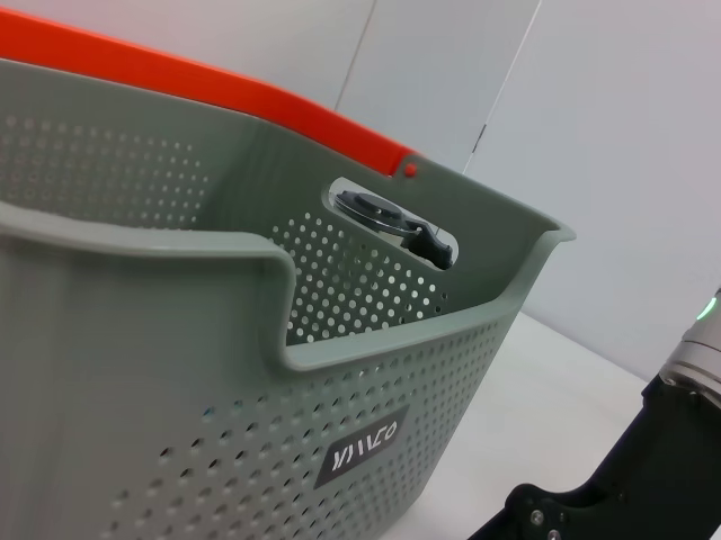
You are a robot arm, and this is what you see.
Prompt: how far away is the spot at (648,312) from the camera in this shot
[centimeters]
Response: The depth is 86.0 cm.

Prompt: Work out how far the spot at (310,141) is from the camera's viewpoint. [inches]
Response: The depth is 19.3 in.

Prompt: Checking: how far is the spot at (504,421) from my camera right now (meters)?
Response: About 0.590 m from the camera.

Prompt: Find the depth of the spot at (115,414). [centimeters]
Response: The depth is 15.6 cm.

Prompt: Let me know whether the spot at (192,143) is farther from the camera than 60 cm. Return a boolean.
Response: false

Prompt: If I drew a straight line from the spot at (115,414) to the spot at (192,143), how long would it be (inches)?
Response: Roughly 13.0 in.

